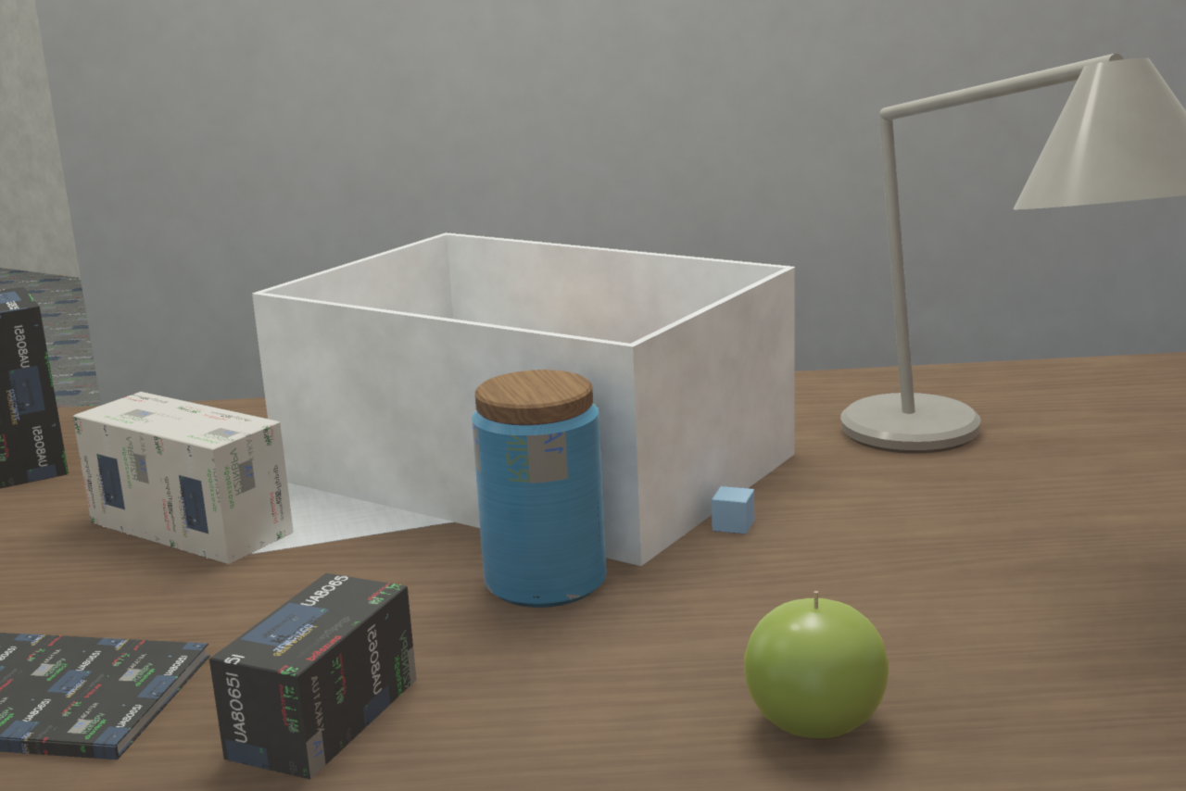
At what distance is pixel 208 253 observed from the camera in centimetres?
168.3

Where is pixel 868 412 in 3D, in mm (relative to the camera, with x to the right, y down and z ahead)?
(253, 16, 1298)

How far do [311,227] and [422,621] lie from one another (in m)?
0.807

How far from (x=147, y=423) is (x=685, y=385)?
1.395 ft

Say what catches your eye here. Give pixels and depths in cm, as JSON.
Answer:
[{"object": "jar", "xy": [539, 487], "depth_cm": 96.1}]

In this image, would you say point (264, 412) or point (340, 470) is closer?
point (340, 470)

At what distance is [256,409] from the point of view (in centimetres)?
144.6

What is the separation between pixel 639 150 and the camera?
1.655 metres

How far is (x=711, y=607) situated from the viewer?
38.76 inches

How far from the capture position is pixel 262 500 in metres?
1.106

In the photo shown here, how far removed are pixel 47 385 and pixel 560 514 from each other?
0.556 metres

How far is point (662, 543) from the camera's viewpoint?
3.525ft

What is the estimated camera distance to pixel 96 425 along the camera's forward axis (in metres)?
1.133

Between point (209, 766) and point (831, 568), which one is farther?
point (831, 568)

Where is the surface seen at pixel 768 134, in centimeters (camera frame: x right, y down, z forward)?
(20.5, -30.4, 165.2)

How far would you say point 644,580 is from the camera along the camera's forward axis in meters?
1.030

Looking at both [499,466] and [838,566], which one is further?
[838,566]

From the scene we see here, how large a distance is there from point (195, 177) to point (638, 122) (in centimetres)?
52.1
